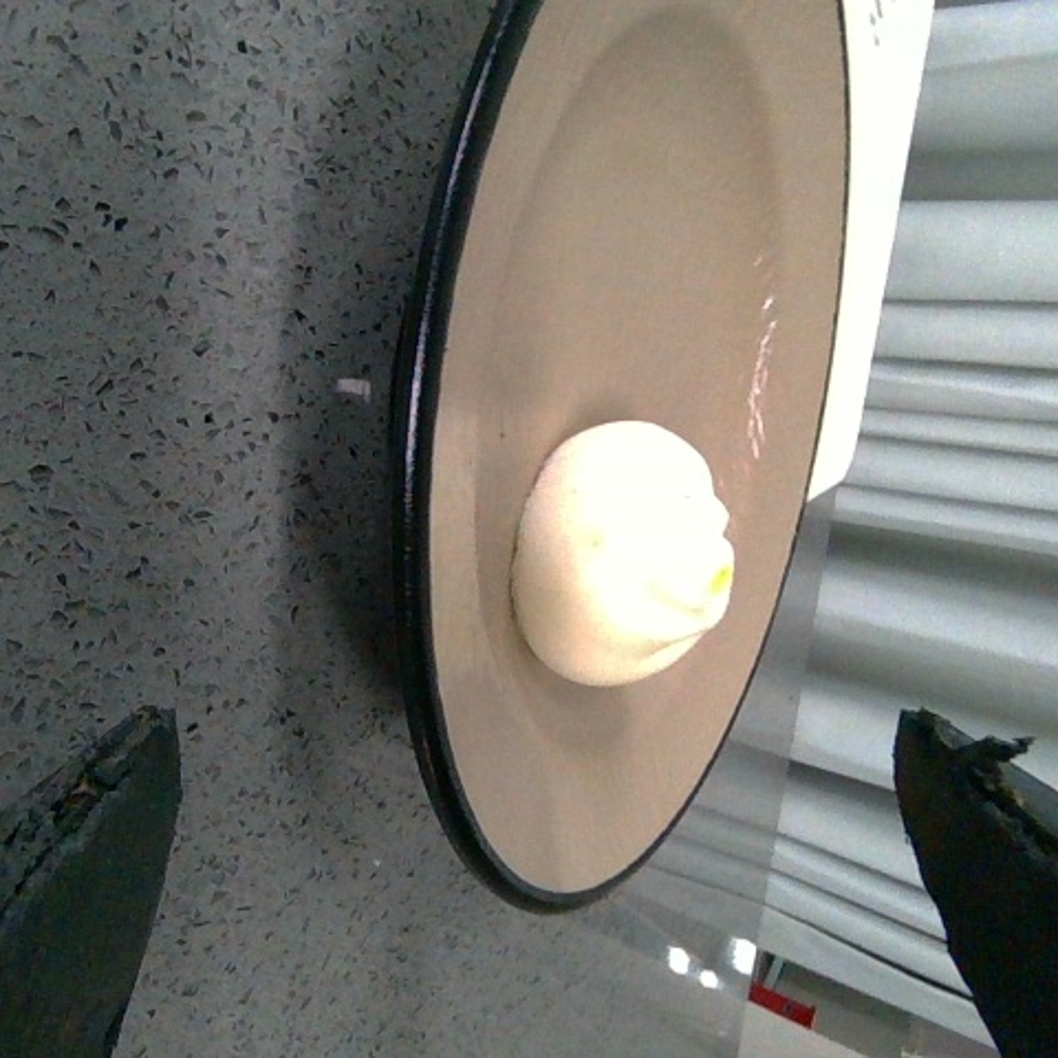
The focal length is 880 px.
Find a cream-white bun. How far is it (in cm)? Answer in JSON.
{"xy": [627, 563], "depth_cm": 17.3}
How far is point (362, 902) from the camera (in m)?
0.209
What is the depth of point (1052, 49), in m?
0.493
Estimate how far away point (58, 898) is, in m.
0.073
